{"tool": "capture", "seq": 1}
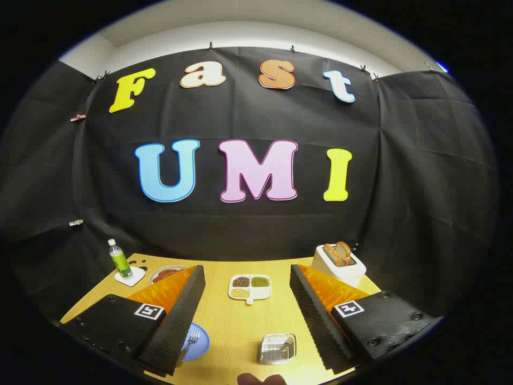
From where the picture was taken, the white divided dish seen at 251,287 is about 548 millimetres away.
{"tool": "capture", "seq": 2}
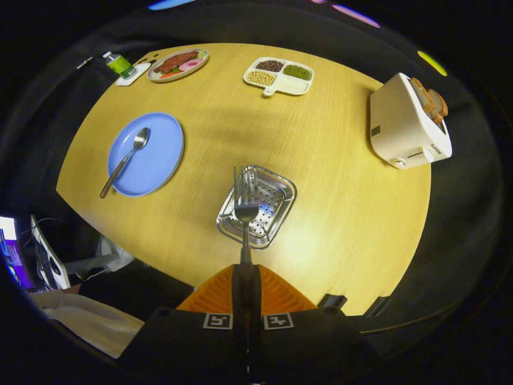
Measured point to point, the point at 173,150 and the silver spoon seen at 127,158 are 121 millimetres apart.
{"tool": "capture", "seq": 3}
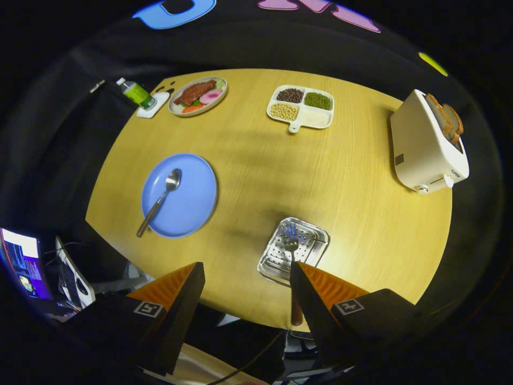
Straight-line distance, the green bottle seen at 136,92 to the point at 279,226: 653 millimetres.
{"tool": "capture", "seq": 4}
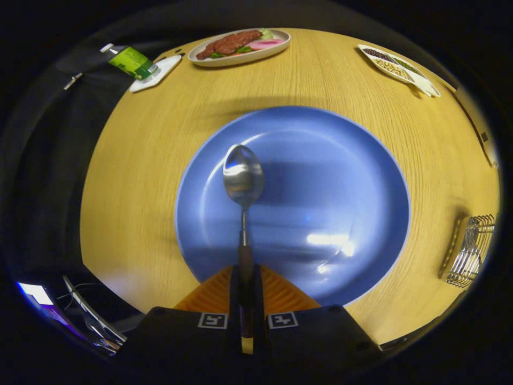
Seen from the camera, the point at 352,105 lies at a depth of 161 millimetres.
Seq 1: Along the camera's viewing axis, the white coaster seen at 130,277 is 526 millimetres out.
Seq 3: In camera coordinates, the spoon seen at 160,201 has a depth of 353 millimetres.
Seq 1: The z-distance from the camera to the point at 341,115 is 797 millimetres.
